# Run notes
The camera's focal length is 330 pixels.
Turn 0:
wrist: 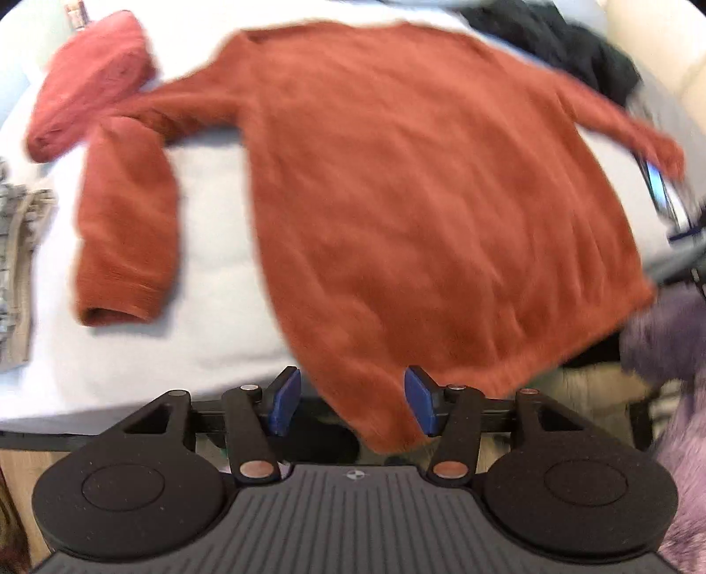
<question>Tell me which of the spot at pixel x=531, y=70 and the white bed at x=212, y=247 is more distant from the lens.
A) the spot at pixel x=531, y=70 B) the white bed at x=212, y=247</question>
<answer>A</answer>
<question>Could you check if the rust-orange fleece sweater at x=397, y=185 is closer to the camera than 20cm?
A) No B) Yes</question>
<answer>A</answer>
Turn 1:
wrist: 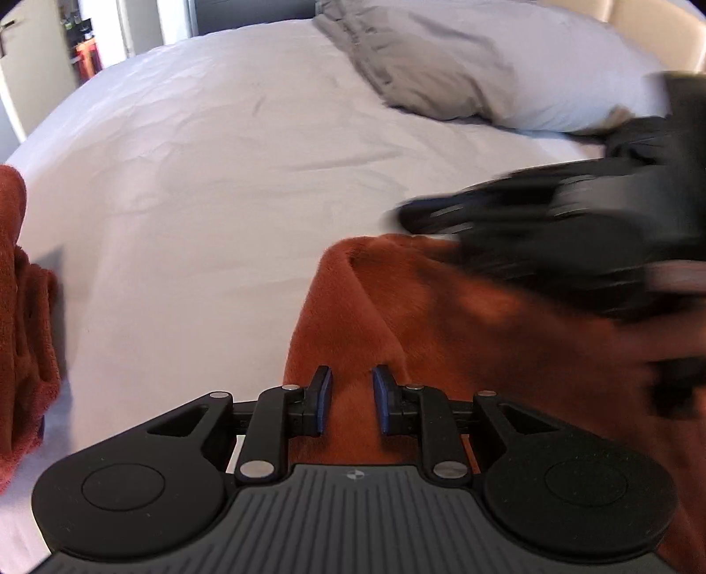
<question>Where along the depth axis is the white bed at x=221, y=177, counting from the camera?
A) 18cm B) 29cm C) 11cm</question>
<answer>B</answer>
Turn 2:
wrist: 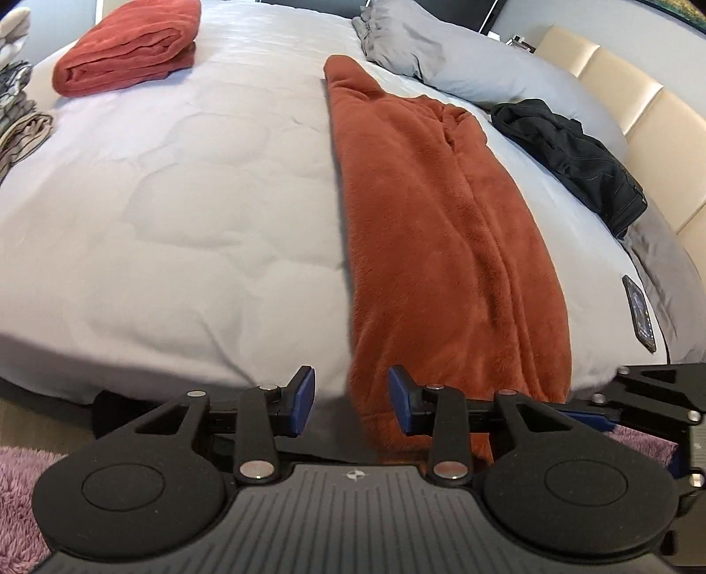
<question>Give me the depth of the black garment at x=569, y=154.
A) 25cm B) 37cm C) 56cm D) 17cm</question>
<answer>C</answer>
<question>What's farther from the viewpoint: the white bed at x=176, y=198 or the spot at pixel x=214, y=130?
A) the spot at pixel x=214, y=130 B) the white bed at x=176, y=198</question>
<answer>A</answer>
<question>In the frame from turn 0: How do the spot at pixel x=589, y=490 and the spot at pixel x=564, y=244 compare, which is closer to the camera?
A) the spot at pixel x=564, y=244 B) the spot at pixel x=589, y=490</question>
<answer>B</answer>
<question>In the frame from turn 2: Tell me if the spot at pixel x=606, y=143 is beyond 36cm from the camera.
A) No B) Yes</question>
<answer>B</answer>
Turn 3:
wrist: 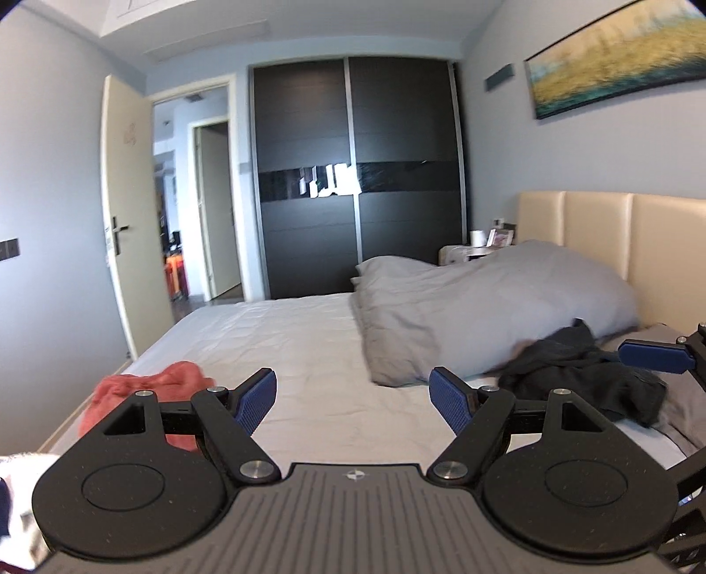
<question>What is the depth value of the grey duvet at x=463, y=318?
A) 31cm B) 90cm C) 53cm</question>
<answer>B</answer>
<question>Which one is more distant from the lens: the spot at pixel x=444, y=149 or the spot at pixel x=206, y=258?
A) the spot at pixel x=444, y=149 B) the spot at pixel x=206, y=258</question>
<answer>B</answer>
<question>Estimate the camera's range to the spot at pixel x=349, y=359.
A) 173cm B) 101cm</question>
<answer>B</answer>
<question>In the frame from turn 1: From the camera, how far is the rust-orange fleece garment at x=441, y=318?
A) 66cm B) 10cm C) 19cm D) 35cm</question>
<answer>C</answer>
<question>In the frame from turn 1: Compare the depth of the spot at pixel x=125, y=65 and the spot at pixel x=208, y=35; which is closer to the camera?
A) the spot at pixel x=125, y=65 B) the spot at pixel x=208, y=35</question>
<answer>A</answer>
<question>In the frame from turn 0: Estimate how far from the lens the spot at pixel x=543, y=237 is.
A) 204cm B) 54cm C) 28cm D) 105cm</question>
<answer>C</answer>
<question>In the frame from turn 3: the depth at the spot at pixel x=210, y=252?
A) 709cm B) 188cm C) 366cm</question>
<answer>C</answer>
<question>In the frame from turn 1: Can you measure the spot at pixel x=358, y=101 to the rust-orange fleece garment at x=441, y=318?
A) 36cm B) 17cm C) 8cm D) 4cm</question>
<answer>A</answer>
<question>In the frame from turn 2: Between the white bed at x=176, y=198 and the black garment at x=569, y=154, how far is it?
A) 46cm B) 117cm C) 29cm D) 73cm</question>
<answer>D</answer>
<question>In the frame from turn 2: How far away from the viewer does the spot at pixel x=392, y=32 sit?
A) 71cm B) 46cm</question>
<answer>A</answer>
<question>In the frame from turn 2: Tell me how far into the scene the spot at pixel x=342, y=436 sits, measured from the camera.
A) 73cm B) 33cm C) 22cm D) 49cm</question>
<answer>C</answer>
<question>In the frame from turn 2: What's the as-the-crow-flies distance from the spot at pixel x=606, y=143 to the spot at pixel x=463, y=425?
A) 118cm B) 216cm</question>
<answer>A</answer>
